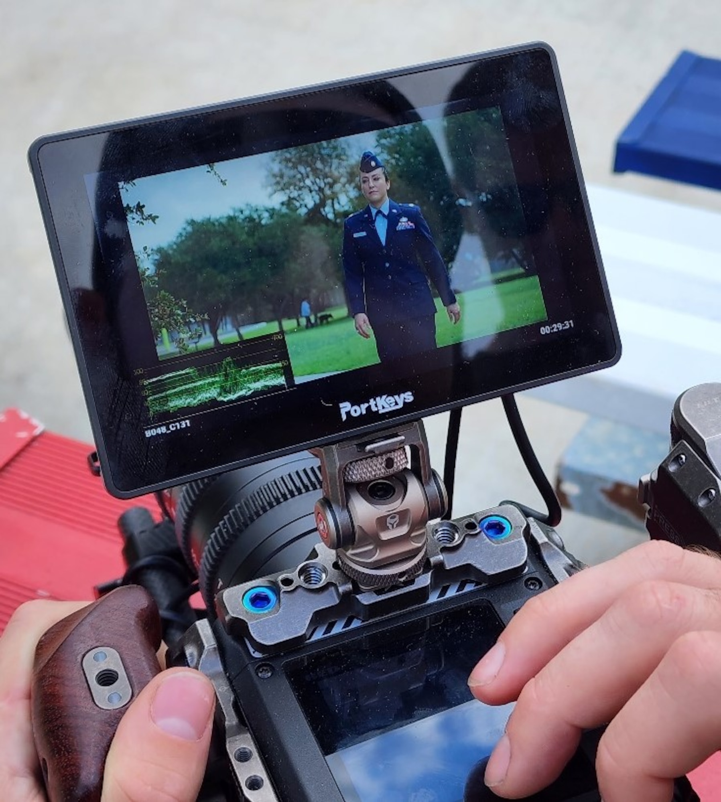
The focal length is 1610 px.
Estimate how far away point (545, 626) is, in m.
0.416
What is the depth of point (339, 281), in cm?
46.7
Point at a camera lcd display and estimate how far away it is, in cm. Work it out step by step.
Pixel: (323, 261)
Edge pixels: (71, 321), (584, 201)
Size in the image = √((584 - 71)² + (321 - 201)²) = 527 px
Actual size ≈ 15.1 cm
Depth = focal length × actual size / size in the image = 1610 × 15.1 / 527 = 46.1 cm
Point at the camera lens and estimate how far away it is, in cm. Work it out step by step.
Pixel: (249, 522)
Edge pixels: (186, 559), (319, 477)
Size in the image = √((319 - 186)² + (559 - 477)²) = 156 px
Actual size ≈ 5.2 cm
Depth = focal length × actual size / size in the image = 1610 × 5.2 / 156 = 53.7 cm
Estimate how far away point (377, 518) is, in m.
0.466
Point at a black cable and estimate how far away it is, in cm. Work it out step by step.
Pixel: (531, 466)
Edge pixels: (506, 396), (552, 524)
Size in the image = √((552 - 506)² + (524 - 396)²) = 136 px
Actual size ≈ 4.6 cm
Depth = focal length × actual size / size in the image = 1610 × 4.6 / 136 = 54.5 cm
